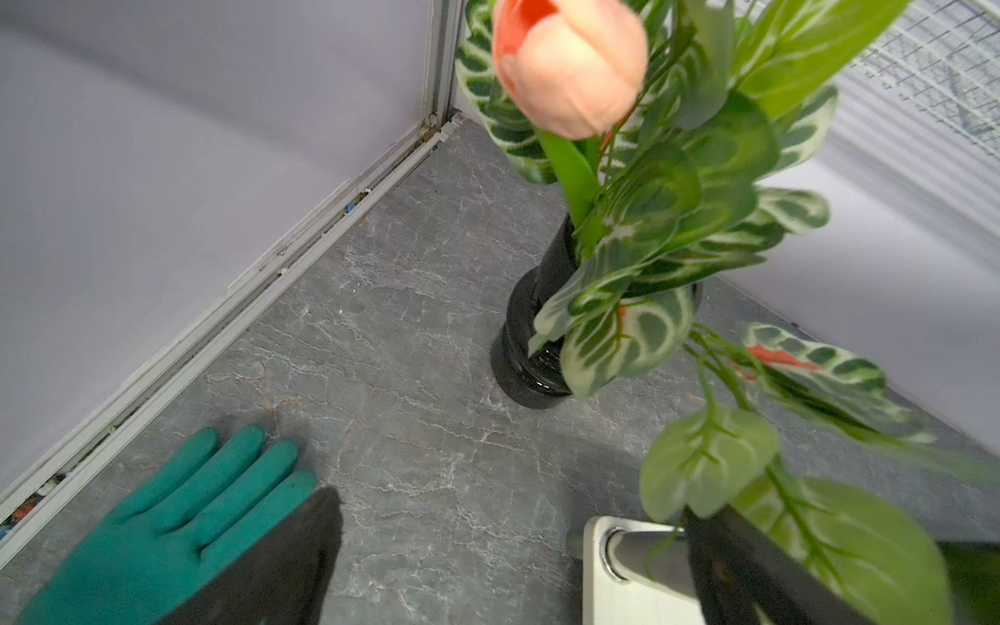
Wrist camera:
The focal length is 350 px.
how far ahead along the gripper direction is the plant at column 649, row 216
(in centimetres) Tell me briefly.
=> It's 4.2cm.
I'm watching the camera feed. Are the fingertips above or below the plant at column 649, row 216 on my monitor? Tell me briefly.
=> The fingertips appear below the plant at column 649, row 216 in the picture.
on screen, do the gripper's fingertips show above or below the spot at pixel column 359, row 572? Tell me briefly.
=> The gripper's fingertips appear above the spot at pixel column 359, row 572 in the photo.
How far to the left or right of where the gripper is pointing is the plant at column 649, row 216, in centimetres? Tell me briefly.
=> 4.3cm to the right, roughly.
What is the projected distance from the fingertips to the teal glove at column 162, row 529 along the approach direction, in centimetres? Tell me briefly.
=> About 7.1cm, forward only.
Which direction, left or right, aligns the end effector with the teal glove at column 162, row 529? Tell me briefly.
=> Left, that's it.
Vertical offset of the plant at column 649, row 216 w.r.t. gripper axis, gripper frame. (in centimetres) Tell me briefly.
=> Just 6.4cm up.
